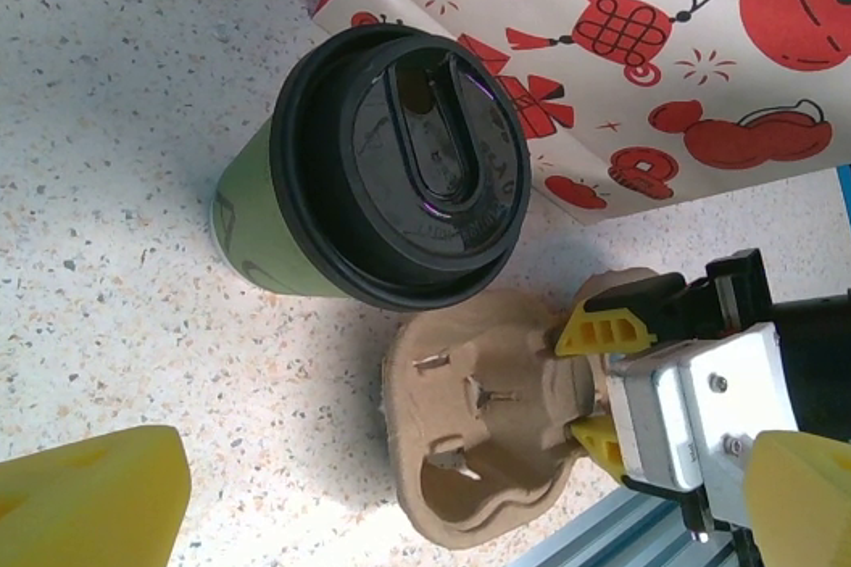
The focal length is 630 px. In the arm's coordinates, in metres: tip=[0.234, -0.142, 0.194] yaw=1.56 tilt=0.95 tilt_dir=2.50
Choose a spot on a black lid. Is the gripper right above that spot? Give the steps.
Black lid: at (400, 157)
Where the gripper would land: (155, 410)
Offset right in the image ≈ 0.027 m
Offset up in the image ≈ 0.072 m
Image right, in the arm's axes = (cos(yaw), sin(yaw)) = (cos(1.56), sin(1.56)) = (0.011, 1.000)
Image up, in the arm's axes = (-sin(yaw), cos(yaw)) = (-1.000, 0.011)
Move = offset right × image right + offset up × image up = 0.027 × (0.011, 1.000) + 0.072 × (-1.000, 0.011) = (-0.072, 0.028) m
New position = tip + move = (0.234, -0.142) + (-0.072, 0.028) = (0.162, -0.114) m
Distance to move = √((-0.072)² + 0.028²) = 0.077 m
Lined up (within 0.02 m)? 0.077 ≥ 0.02, so no
